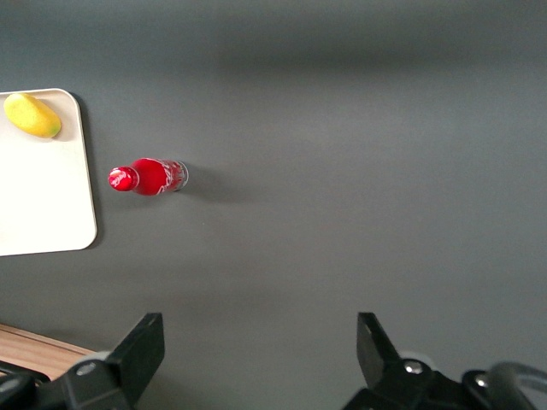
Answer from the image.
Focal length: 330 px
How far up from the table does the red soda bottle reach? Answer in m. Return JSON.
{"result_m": 0.183}
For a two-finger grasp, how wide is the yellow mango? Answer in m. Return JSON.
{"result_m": 0.052}
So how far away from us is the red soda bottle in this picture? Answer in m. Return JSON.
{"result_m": 0.416}
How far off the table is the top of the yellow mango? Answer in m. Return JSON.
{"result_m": 0.048}
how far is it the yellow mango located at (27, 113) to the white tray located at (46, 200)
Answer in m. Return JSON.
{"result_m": 0.145}
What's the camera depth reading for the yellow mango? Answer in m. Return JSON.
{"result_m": 0.493}
